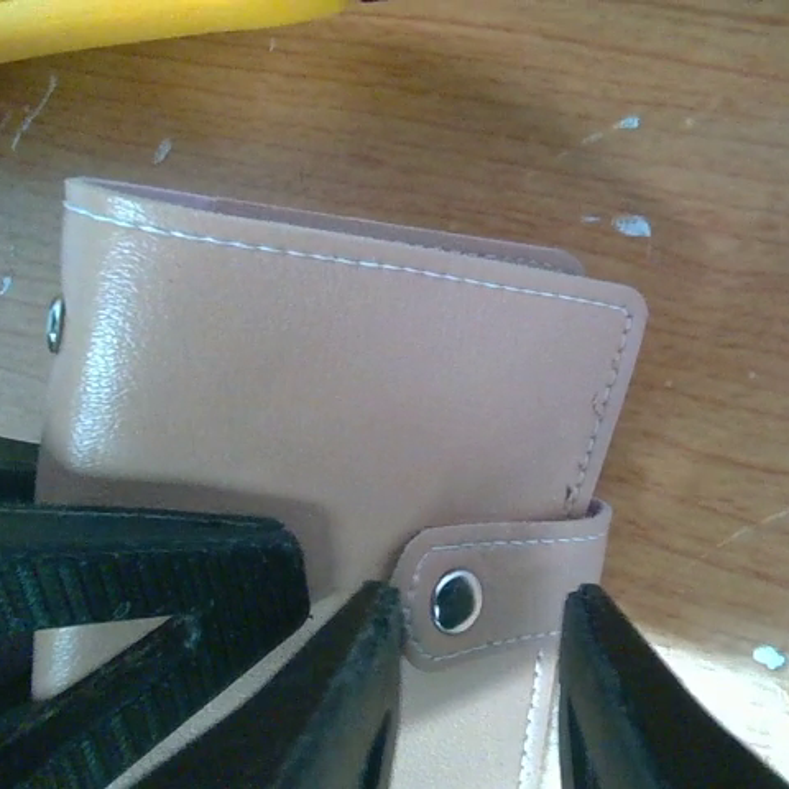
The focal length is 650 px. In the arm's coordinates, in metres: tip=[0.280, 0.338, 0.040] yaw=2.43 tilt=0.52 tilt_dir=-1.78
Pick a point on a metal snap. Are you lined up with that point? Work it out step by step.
Metal snap: at (456, 595)
Spot straight below the gripper: (489, 610)
Gap right in the picture ≈ -0.003 m
Gap up in the picture ≈ 0.004 m
Picture right, in the arm's axes = (cos(yaw), sin(yaw)) = (cos(2.43), sin(2.43)) = (-0.757, 0.653)
Picture up, in the arm's axes = (-sin(yaw), cos(yaw)) = (-0.653, -0.757)
Move = gap right × picture right + gap up × picture up = -0.003 × (-0.757, 0.653) + 0.004 × (-0.653, -0.757) = (0.000, -0.005) m
Target = tip + move = (0.280, 0.338) + (0.000, -0.005) = (0.280, 0.333) m
Distance to move = √(0.000² + (-0.005)²) = 0.005 m
Lined up (within 0.02 m)? 0.005 < 0.02, so yes
